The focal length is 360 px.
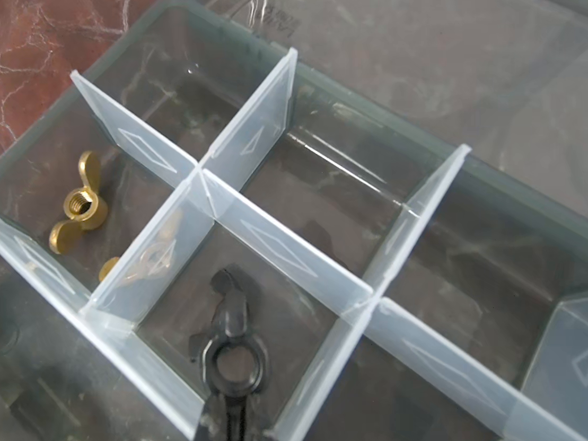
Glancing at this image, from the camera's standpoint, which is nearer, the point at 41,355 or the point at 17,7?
the point at 41,355

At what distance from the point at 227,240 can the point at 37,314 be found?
9.7 cm

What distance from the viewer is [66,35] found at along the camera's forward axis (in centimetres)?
21.1

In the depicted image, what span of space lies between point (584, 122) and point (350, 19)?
136 millimetres

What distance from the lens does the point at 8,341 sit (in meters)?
0.150

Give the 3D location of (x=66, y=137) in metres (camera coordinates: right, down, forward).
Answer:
(-0.104, -0.036, 0.148)

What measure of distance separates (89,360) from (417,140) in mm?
168

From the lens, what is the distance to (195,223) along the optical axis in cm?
15.3

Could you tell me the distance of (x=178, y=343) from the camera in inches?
6.18

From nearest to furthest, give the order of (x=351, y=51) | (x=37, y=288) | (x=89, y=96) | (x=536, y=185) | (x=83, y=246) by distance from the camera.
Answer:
(x=37, y=288)
(x=89, y=96)
(x=83, y=246)
(x=536, y=185)
(x=351, y=51)

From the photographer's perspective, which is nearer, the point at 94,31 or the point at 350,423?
the point at 350,423

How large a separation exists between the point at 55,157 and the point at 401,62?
197 millimetres

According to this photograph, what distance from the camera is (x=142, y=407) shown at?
149 millimetres

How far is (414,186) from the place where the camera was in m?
0.177

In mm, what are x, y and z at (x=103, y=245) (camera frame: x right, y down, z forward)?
(-96, 12, 168)

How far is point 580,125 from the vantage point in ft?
0.717

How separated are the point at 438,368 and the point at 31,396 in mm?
169

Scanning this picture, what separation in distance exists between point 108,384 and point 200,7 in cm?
17.1

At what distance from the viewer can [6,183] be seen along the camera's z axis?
0.436ft

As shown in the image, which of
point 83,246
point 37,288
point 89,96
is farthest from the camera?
point 83,246

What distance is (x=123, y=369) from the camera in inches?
3.93

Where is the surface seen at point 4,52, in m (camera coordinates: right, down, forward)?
(-0.189, -0.103, 0.203)

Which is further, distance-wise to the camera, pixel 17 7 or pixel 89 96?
pixel 17 7
